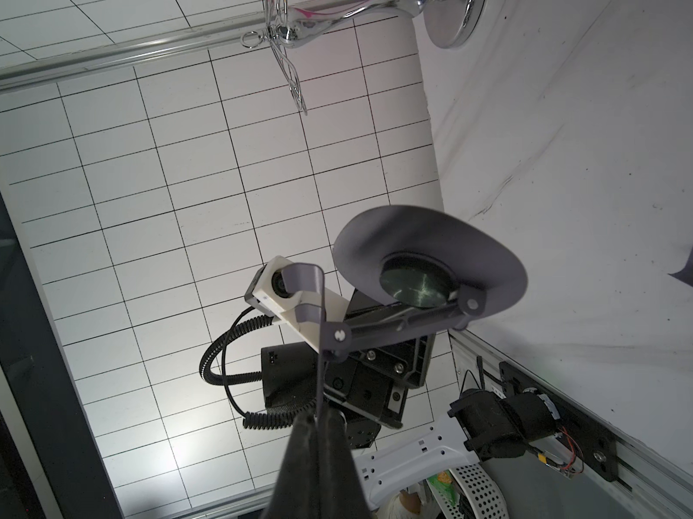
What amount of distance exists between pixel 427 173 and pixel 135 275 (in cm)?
74.6

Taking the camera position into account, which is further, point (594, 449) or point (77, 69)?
point (77, 69)

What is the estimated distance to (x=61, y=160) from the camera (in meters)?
0.60

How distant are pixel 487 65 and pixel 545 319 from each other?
0.37 meters

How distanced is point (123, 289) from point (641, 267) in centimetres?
89.5

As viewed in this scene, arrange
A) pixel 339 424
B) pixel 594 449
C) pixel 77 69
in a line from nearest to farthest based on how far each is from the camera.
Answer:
pixel 339 424 < pixel 594 449 < pixel 77 69

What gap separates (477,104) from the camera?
499 millimetres

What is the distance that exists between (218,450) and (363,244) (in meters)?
0.81

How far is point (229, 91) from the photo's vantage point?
2.138 feet

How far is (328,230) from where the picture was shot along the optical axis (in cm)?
71.8

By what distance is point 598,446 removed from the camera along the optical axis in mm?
425

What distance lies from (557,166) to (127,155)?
31.87 inches

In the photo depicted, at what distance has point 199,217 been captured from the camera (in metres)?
0.66

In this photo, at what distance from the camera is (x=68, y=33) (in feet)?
1.71

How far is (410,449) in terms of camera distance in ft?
1.56

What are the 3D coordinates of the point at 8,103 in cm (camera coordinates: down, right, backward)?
(-32.6, -75.4, -57.2)

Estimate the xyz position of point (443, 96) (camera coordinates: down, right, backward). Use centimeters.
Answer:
(-29.3, 18.3, -58.4)

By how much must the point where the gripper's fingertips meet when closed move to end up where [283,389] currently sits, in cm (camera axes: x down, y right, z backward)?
(6.2, -5.1, -17.1)

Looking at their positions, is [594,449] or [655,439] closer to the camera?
[655,439]

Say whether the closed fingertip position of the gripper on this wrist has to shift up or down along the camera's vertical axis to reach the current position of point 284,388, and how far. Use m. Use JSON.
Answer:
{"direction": "down", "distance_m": 0.061}

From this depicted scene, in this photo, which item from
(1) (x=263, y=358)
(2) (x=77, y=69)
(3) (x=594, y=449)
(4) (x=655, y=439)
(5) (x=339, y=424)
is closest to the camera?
(5) (x=339, y=424)

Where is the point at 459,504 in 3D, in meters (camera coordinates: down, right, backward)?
(0.549, 0.267, -0.730)

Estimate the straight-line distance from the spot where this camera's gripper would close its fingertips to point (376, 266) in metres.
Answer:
0.09

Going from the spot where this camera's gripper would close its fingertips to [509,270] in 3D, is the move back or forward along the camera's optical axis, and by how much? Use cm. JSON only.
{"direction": "forward", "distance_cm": 5.7}

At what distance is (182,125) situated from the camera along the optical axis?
64.0cm

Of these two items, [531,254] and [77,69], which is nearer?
[531,254]

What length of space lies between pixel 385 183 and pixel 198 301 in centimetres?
53.2
